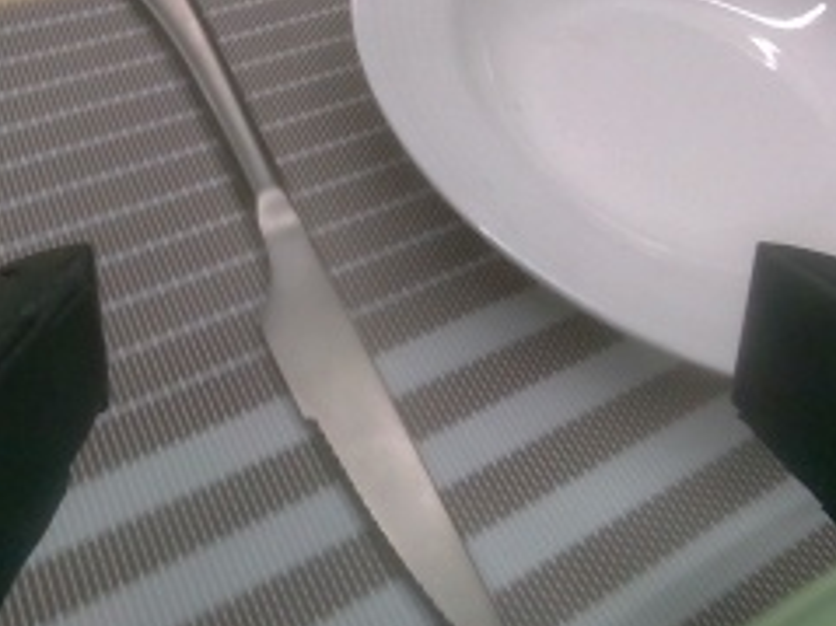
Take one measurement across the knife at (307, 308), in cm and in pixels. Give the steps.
Physical size ≈ 2.1 cm
Edges: (263, 331), (338, 294)
Size in pixels = √((338 − 263)² + (331 − 294)²) = 84 px
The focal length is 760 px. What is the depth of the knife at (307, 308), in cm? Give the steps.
Depth = focal length × physical size / size in pixels = 760 × 2.1 / 84 = 19.0 cm
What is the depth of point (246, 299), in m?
0.19
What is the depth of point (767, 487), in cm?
17.4
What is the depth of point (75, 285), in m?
0.08
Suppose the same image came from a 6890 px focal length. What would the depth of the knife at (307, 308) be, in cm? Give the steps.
Depth = focal length × physical size / size in pixels = 6890 × 2.1 / 84 = 172.2 cm
